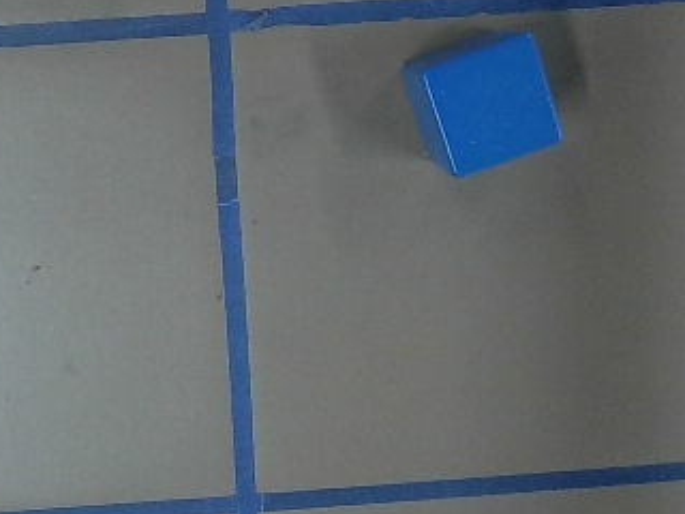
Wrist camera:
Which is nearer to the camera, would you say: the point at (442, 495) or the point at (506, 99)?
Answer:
point at (506, 99)
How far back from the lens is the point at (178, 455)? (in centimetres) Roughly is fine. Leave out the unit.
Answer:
50
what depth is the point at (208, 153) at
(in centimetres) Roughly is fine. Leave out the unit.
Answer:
46
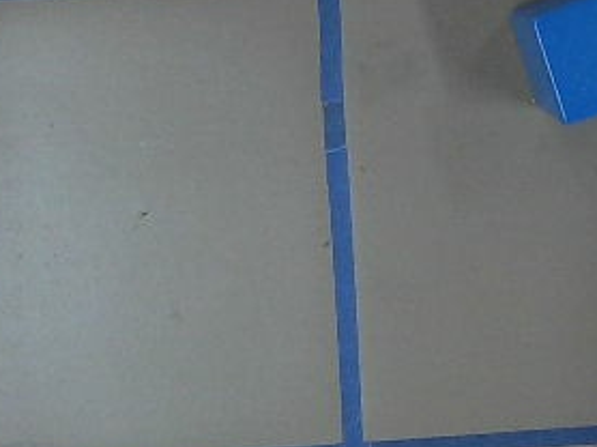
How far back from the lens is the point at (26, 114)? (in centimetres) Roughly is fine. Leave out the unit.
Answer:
47
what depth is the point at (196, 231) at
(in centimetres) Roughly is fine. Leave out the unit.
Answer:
48
